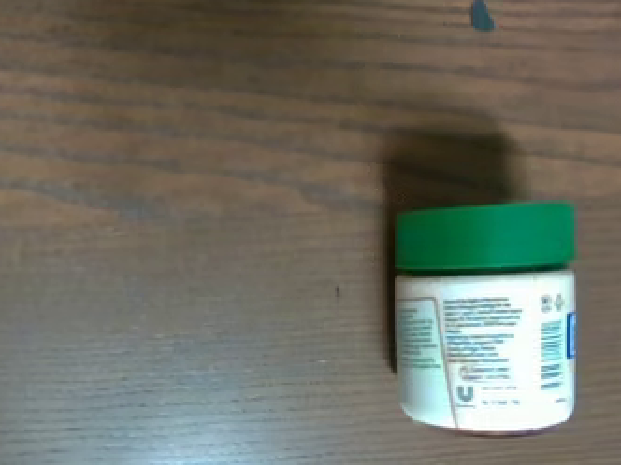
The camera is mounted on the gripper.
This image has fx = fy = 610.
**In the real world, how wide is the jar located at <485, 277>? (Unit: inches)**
My estimate is 2.5in.

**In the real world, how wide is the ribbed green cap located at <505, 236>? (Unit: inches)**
My estimate is 0.9in.

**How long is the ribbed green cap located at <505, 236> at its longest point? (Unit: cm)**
Approximately 6.2cm.

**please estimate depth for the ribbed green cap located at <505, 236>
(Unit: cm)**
Maybe 20.8cm.

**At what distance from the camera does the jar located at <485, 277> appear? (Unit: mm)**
It's about 211mm away.

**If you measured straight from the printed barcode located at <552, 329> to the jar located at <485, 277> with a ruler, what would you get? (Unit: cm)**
~3.1cm

